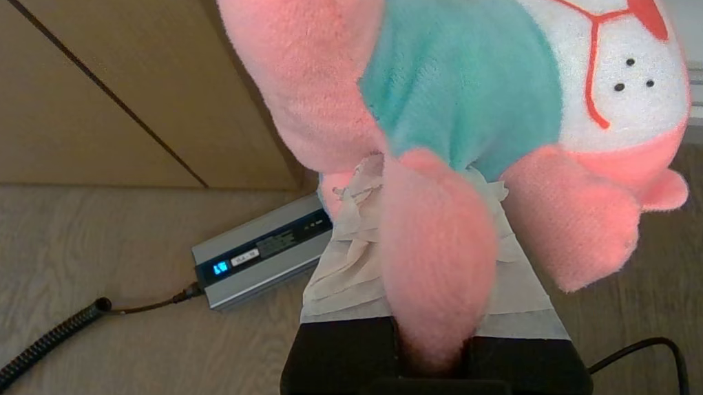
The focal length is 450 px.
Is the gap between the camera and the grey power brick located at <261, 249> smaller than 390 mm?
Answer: No.
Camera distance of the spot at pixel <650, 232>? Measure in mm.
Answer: 705 mm.
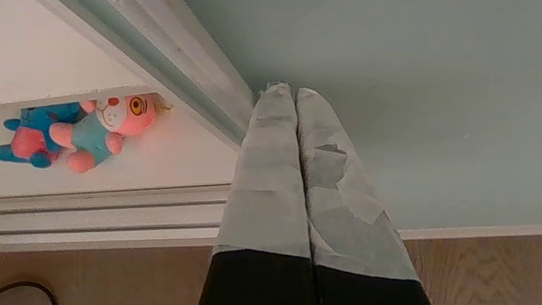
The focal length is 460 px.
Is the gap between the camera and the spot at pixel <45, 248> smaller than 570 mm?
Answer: No.
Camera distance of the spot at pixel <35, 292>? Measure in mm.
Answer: 941 mm.
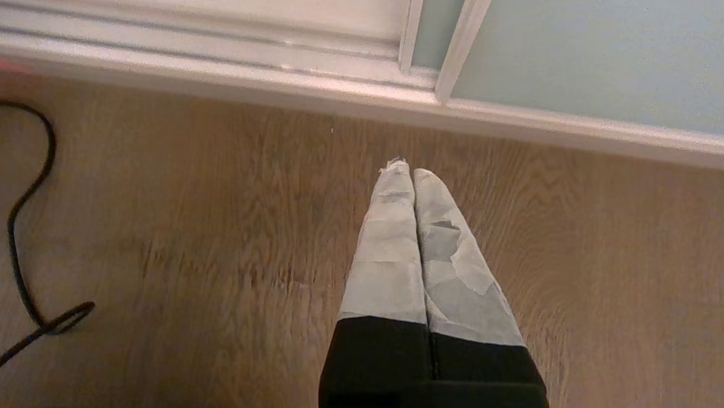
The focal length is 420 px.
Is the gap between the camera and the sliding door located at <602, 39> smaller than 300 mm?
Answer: No.
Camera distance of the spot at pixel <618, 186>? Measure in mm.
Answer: 690 mm.
